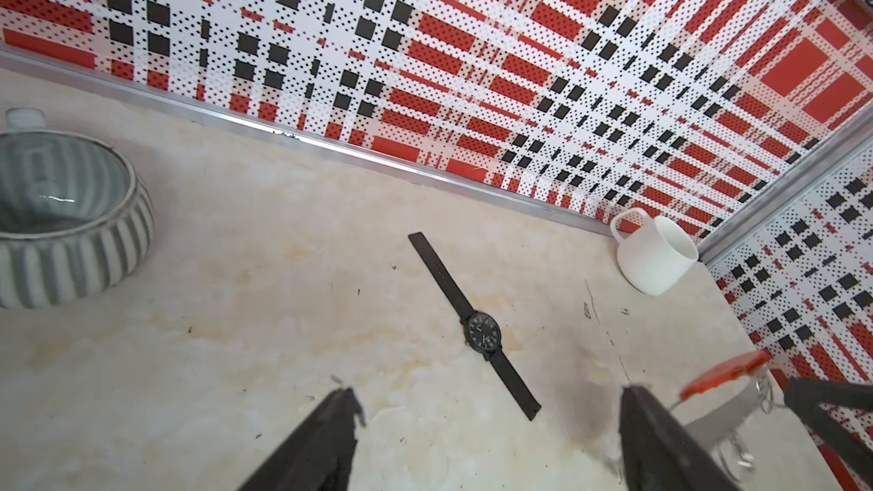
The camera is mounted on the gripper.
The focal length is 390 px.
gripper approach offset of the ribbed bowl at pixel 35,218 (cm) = 16.2
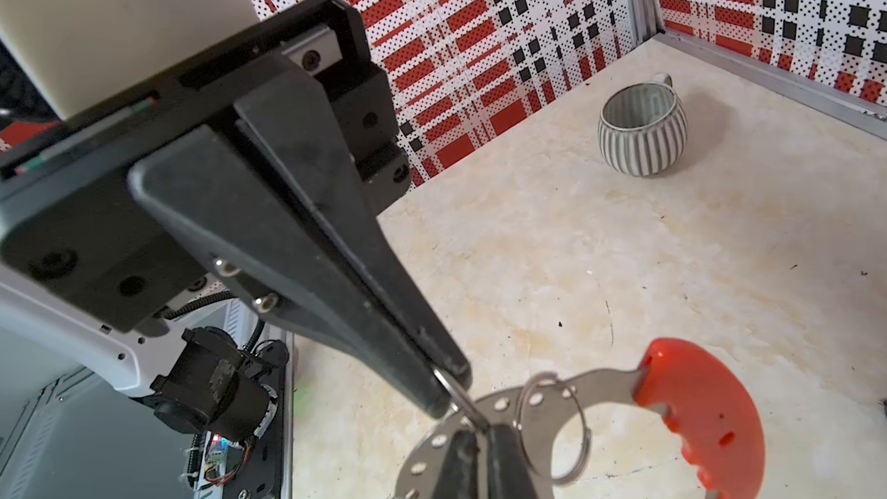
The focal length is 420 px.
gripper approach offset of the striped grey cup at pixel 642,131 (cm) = 40.2
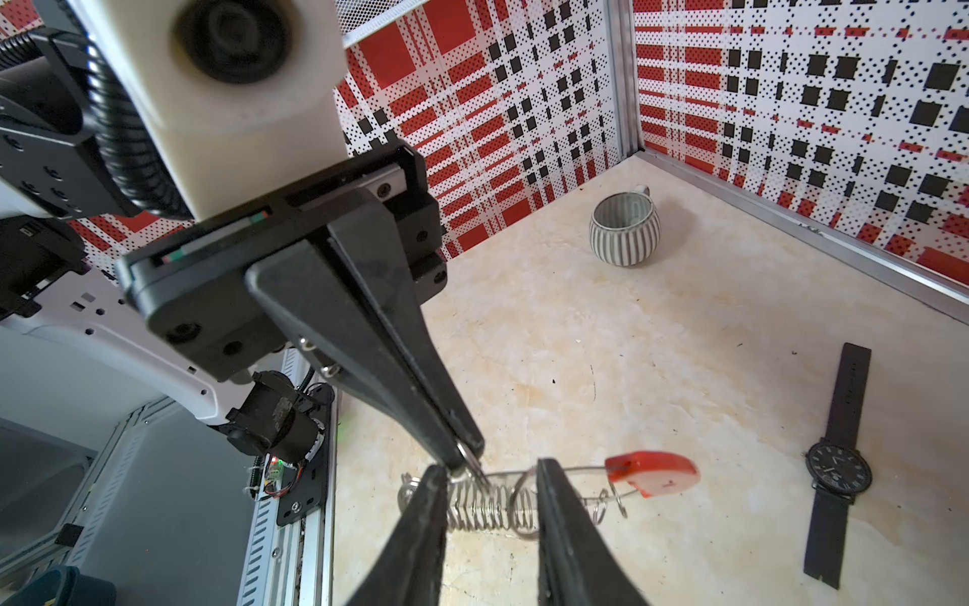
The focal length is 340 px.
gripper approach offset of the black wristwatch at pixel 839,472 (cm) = 13.8
